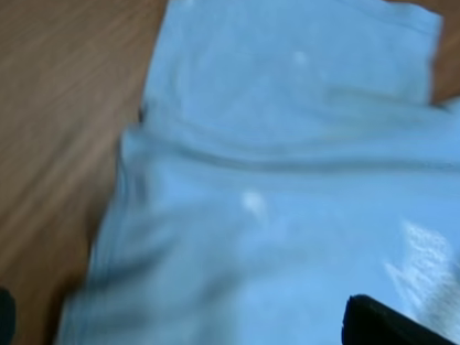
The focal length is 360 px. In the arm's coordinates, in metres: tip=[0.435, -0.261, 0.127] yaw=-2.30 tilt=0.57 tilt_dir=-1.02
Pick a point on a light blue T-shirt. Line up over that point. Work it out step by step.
Light blue T-shirt: at (317, 191)
Where the gripper would land: (141, 252)
Error right in the picture ≈ 0.119 m
Error up in the picture ≈ 0.041 m
Picture right, in the arm's axes = (cos(yaw), sin(yaw)) = (cos(-2.30), sin(-2.30)) = (-0.666, -0.746)
Picture up, in the arm's axes = (-sin(yaw), cos(yaw)) = (0.746, -0.666)
Move = error right × picture right + error up × picture up = 0.119 × (-0.666, -0.746) + 0.041 × (0.746, -0.666) = (-0.049, -0.116) m
Goal = tip + move = (0.435, -0.261) + (-0.049, -0.116) = (0.386, -0.377) m
Length of the move = √((-0.049)² + (-0.116)²) = 0.126 m
Lined up before moving (within 0.02 m)? 0.126 ≥ 0.02, so no
